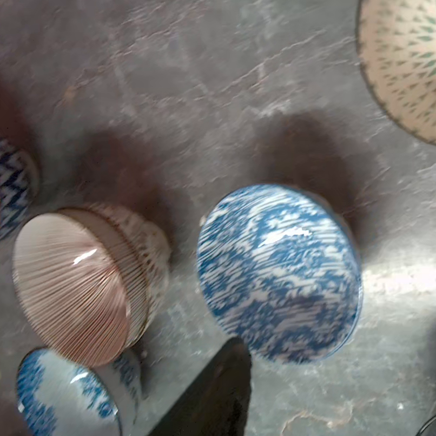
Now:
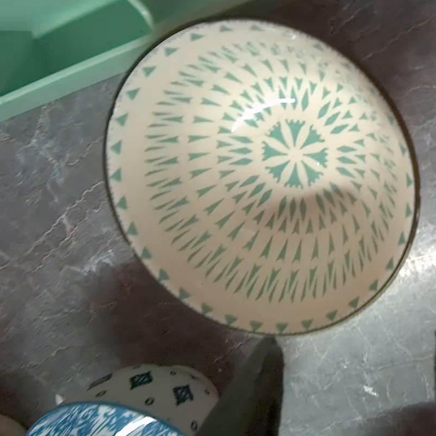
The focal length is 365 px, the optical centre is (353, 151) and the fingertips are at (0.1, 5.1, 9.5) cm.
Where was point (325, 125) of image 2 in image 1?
out of view
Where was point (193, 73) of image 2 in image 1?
out of view
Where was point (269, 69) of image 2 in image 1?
out of view
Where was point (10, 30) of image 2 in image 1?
out of view
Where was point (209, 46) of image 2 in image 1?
out of view
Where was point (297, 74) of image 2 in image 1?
out of view
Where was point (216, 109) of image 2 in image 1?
out of view
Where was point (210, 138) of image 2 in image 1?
[411, 10]
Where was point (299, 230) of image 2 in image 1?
out of view
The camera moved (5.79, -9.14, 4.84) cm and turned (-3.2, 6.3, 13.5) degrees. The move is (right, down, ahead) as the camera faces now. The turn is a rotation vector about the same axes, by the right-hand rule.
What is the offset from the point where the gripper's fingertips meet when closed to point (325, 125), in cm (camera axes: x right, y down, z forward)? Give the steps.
Match in image 1: out of view, so can't triangulate
Depth by eye ~ 17.8 cm
Right of the camera = (x - centre x) * depth / focal length = (325 - 353) * 17.8 / 365 = -1.4 cm
Down from the camera = (y - centre y) * depth / focal length = (125 - 151) * 17.8 / 365 = -1.3 cm
Offset = (right, down, depth) - fingertips = (-1.4, -1.3, 17.8) - (0.1, 5.1, 9.5) = (-1.5, -6.4, 8.3) cm
Between the fingers? no
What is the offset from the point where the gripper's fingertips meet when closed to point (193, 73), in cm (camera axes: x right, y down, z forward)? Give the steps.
Match in image 1: out of view, so can't triangulate
Depth by eye ~ 14.3 cm
Right of the camera ~ -6.3 cm
Down from the camera ~ -2.9 cm
Offset = (right, down, depth) - fingertips = (-6.3, -2.9, 14.3) - (0.1, 5.1, 9.5) = (-6.4, -8.0, 4.8) cm
Between the fingers? no
